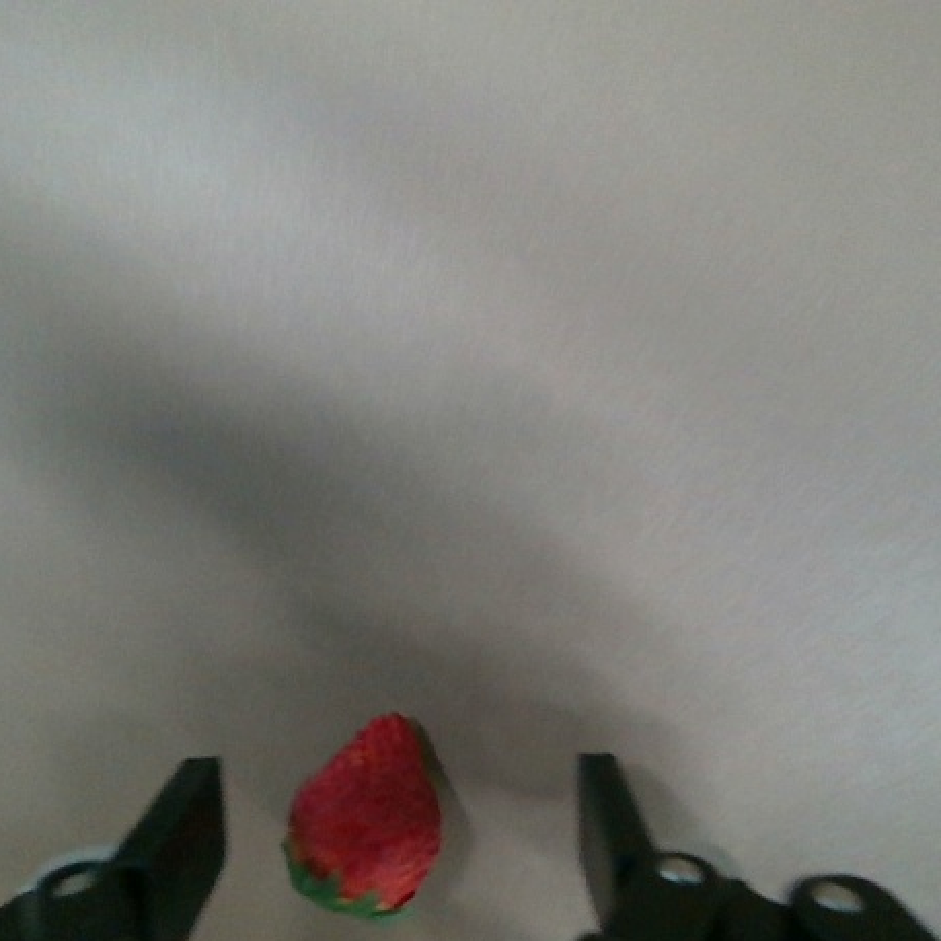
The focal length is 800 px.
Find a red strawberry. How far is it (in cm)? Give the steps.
Position in the image: (362, 820)
Edges: (313, 777), (434, 858)
Size in pixels = sqrt((434 - 313)^2 + (858 - 777)^2) = 146 px
True size: about 2.9 cm
Distance = focal length * true size / size in pixels = 800 * 2.9 / 146 = 15.9 cm
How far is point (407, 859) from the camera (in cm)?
15.2
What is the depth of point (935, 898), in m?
0.146
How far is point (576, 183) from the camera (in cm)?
17.0
